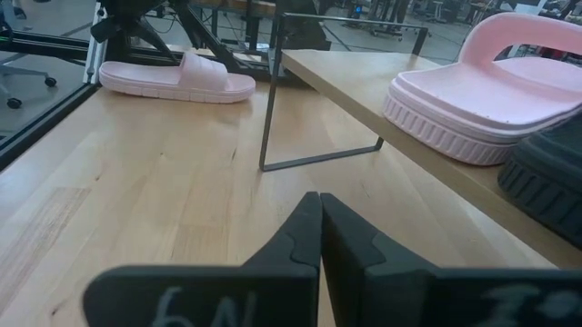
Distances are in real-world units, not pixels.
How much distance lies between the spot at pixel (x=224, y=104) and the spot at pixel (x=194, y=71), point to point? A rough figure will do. Roughly 70 mm
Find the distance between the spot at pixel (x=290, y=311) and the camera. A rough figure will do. Roughly 36 mm
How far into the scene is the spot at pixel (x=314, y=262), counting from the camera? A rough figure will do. Roughly 62 mm
